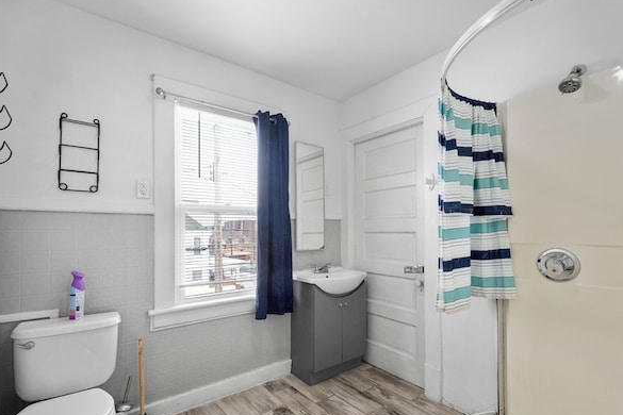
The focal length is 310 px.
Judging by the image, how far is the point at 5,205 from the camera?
4.96ft

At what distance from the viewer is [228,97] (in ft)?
7.57

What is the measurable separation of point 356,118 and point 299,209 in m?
1.01

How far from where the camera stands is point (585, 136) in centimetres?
121

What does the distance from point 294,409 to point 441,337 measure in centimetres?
110

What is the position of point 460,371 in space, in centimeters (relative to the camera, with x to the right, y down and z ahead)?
(97, 107, 199)

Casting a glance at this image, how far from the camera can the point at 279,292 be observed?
2321 mm

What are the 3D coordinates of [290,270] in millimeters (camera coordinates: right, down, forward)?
(-167, 495, 2393)

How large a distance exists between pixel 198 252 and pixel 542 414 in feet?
6.68

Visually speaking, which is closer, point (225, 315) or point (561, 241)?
point (561, 241)

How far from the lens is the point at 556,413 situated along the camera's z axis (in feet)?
4.09

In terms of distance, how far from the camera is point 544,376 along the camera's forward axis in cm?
129

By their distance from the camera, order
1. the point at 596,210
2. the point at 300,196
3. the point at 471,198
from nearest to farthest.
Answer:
the point at 596,210 < the point at 471,198 < the point at 300,196

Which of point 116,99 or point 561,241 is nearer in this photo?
point 561,241

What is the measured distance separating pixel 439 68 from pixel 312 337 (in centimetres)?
215

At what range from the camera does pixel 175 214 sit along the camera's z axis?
205 cm

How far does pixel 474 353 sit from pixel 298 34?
7.60 ft

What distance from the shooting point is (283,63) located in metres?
2.36

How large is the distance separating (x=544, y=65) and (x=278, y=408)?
2.59 metres

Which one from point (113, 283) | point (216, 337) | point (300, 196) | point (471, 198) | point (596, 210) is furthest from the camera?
point (300, 196)

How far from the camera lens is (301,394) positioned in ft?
7.20

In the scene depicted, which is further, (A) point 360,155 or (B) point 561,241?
(A) point 360,155

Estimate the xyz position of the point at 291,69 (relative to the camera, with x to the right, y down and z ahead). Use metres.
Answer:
(-0.16, -1.08, 2.45)
